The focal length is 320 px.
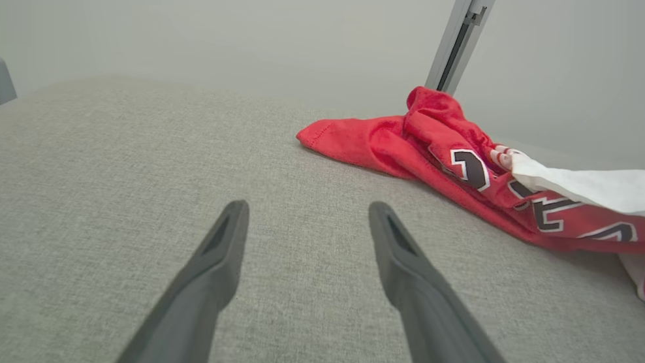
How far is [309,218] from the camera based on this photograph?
0.753 feet

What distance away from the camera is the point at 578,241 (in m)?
0.22

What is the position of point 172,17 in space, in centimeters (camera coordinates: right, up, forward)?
(-30.6, 33.6, 65.5)

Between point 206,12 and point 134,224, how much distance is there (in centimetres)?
59.0

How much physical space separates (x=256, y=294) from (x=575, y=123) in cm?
85.6

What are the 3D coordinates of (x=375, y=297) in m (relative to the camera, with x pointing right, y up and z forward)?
(0.031, -0.067, 0.185)

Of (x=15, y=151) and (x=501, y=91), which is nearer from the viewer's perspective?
(x=15, y=151)

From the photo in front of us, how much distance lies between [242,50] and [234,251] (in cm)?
68.8

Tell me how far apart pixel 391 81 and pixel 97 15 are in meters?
0.64

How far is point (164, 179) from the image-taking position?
9.44 inches

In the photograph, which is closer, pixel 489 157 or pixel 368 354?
pixel 368 354

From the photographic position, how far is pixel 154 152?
0.27 metres

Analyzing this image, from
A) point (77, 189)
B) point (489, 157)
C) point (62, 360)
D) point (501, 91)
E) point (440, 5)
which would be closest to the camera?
point (62, 360)

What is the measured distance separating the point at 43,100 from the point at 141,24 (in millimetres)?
417

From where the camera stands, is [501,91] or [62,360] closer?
[62,360]

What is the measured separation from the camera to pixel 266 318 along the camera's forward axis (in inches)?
6.50

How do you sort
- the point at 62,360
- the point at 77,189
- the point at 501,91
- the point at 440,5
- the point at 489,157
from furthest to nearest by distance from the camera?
the point at 501,91 > the point at 440,5 > the point at 489,157 > the point at 77,189 > the point at 62,360

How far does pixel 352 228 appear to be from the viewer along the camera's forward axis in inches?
8.94

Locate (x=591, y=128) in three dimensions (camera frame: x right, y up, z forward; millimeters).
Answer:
(624, 122, 737)

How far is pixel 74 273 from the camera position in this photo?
16.7cm

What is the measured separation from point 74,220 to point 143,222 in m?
0.04

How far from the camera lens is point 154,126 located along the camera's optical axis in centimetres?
30.6

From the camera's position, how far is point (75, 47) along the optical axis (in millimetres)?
707
